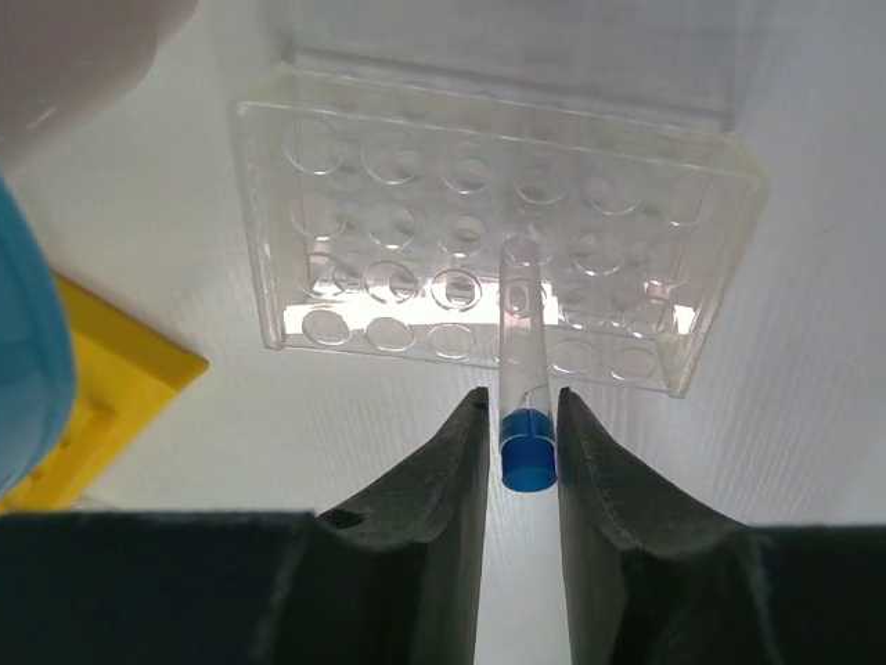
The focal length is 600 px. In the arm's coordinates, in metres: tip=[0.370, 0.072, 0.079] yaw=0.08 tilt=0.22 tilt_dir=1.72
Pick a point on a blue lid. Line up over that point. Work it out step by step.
Blue lid: pixel (526, 426)
Spot straight below the gripper: (523, 400)
Error right in the picture ≈ 0.001 m
Error up in the picture ≈ 0.003 m
Picture right, in the arm's axes = (cos(yaw), sin(yaw)) = (cos(0.08), sin(0.08)) = (0.997, 0.080)
Picture up, in the arm's axes = (-sin(yaw), cos(yaw)) = (-0.080, 0.997)
Move = error right × picture right + error up × picture up = 0.001 × (0.997, 0.080) + 0.003 × (-0.080, 0.997) = (0.001, 0.003) m
Goal = tip + move = (0.370, 0.072) + (0.001, 0.003) = (0.371, 0.075) m
Distance to move = √(0.001² + 0.003²) = 0.003 m
Lined up before the move (within 0.02 m)? 0.003 < 0.02, so yes
